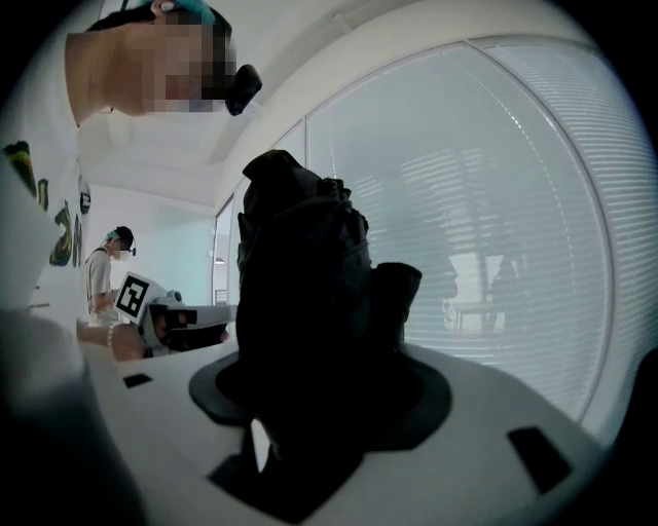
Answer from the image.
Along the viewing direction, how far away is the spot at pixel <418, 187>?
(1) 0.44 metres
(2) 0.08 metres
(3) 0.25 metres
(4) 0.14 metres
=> 1
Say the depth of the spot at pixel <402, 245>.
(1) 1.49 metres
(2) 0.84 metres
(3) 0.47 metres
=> 3
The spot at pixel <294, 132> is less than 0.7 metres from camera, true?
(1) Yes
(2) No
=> 2
